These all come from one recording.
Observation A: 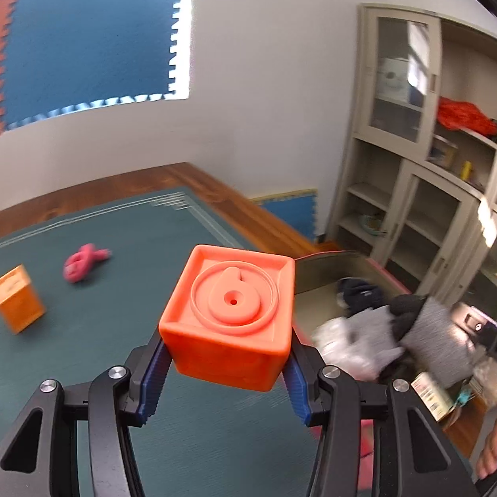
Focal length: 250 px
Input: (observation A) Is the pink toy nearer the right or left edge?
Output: left
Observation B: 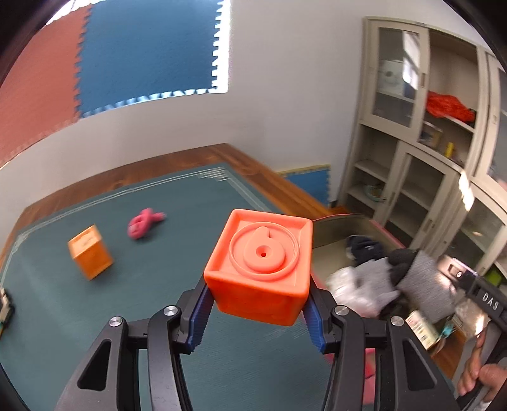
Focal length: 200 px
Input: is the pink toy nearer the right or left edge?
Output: left
